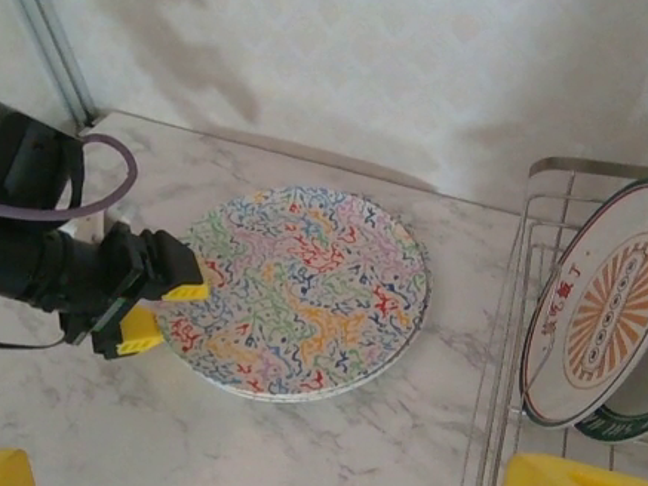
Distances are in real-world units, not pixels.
dist pixel (x=160, y=36) to pixel (x=242, y=122) = 0.140 metres
depth difference (pixel (x=242, y=122) farther than pixel (x=318, y=65)) = 0.116 metres
pixel (x=255, y=206) distance from viewpoint = 0.629 metres
farthest of pixel (x=160, y=36) and pixel (x=393, y=17) = pixel (x=160, y=36)
pixel (x=318, y=65) → pixel (x=49, y=144) length = 0.322 metres
pixel (x=635, y=200) camera depth = 0.421 metres
sensor-to-pixel (x=49, y=144) distance = 0.357 metres
